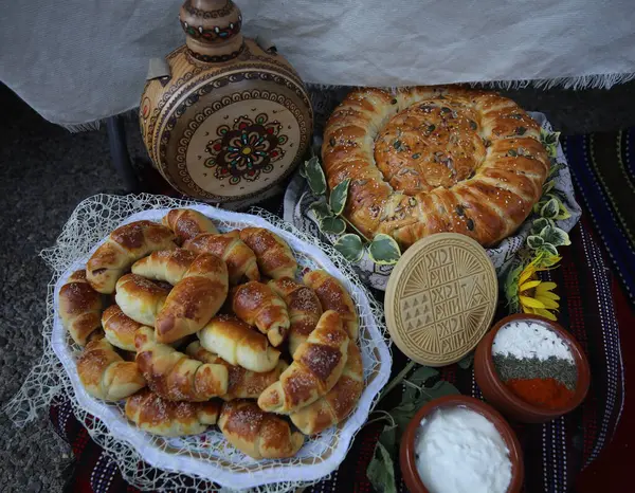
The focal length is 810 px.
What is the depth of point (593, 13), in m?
1.010
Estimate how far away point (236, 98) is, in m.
0.903
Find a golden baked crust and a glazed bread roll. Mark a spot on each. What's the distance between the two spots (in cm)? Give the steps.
Golden baked crust: at (434, 163), depth ≈ 99.2 cm
Glazed bread roll: at (310, 368), depth ≈ 79.8 cm
Gap across the image ≈ 26.9 cm
Depth gap = 99.2 - 79.8 = 19.4 cm
Straight-line distance = √(gap across the image² + depth gap²) = √(26.9² + 19.4²) = 33.2 cm
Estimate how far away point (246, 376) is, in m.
0.811
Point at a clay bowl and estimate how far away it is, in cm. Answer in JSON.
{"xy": [506, 395], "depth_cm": 85.0}
